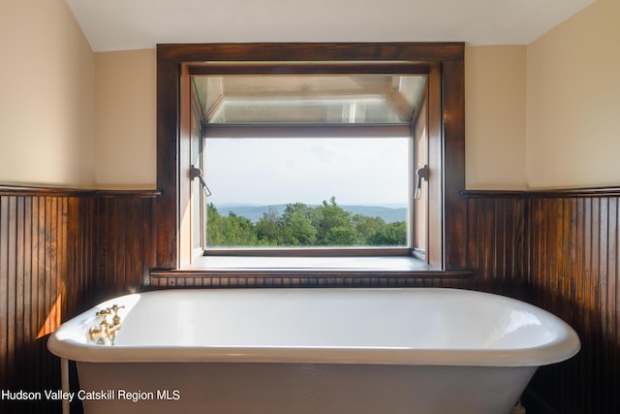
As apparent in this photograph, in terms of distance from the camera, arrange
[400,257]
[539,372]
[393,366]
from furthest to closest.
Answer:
1. [400,257]
2. [539,372]
3. [393,366]

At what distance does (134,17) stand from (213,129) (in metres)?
0.69

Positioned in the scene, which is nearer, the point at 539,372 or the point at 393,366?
the point at 393,366

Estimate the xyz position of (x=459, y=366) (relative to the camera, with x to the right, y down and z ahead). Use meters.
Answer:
(0.43, 0.45, 0.91)

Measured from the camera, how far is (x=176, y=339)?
144 centimetres

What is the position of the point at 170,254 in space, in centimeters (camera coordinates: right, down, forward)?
(-69, 24, 159)

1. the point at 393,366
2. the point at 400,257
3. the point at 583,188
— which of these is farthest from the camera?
the point at 400,257

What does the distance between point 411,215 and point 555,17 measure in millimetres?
1150

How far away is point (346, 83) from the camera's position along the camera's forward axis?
6.09ft

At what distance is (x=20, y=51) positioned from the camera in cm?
118

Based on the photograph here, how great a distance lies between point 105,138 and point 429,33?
169 centimetres

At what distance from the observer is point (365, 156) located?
6.58 feet

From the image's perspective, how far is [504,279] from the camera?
1590mm

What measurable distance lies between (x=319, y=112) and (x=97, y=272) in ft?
4.87

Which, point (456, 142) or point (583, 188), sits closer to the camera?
point (583, 188)

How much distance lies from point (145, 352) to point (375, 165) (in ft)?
5.15

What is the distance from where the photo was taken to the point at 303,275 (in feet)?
5.19

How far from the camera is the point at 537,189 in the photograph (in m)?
1.54

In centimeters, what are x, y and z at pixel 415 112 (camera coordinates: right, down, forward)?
(64, -57, 195)

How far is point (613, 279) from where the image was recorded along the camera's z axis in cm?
115

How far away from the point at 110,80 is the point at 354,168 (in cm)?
140

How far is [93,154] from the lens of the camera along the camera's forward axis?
5.29ft
